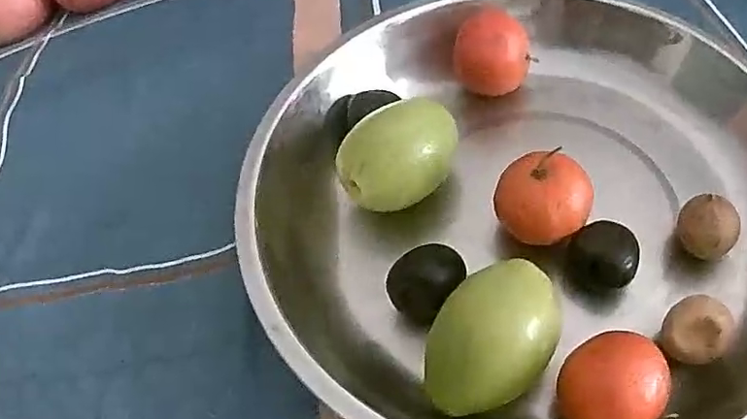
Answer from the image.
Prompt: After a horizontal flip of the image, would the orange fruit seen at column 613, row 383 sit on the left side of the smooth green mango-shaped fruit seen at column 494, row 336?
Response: yes

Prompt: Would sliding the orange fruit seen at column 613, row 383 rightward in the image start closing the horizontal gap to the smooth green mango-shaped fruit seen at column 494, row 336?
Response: no

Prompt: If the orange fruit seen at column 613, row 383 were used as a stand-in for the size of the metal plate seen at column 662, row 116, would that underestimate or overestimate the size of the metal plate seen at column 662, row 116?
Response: underestimate

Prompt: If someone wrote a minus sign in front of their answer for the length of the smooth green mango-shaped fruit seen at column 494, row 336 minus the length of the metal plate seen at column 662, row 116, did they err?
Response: no

